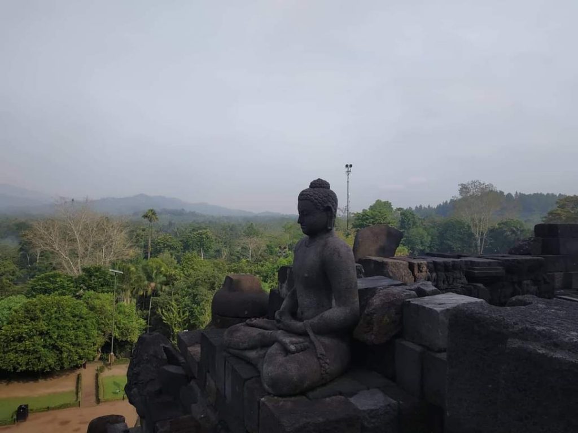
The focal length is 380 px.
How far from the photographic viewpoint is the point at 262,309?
16.4 feet

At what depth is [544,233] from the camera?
917 cm

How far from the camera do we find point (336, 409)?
7.11ft

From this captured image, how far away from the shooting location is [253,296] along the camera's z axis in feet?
16.4

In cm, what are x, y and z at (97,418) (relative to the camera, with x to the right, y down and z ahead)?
(-231, 244, 456)

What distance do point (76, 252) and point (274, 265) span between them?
717 inches

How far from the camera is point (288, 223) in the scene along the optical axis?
73.6 m

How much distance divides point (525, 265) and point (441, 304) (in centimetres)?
589

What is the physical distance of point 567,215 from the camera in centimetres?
3169

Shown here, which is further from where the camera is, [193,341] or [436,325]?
[193,341]

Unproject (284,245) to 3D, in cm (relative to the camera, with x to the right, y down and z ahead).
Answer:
(-58, 400, 5200)

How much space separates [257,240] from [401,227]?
68.5 feet

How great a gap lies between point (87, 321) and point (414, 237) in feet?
131

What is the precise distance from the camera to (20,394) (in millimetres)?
17391

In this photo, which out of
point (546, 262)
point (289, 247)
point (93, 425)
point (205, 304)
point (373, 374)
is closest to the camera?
point (373, 374)

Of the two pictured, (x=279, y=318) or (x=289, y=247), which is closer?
(x=279, y=318)

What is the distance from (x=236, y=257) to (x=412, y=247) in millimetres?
23413

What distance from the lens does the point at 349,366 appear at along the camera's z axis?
2.82 m

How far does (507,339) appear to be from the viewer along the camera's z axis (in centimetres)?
152

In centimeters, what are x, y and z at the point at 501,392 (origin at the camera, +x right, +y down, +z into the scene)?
(83, 69, 147)

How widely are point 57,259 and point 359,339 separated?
36820 millimetres

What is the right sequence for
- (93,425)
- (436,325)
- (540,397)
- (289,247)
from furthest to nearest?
(289,247)
(93,425)
(436,325)
(540,397)

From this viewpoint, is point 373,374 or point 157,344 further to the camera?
point 157,344
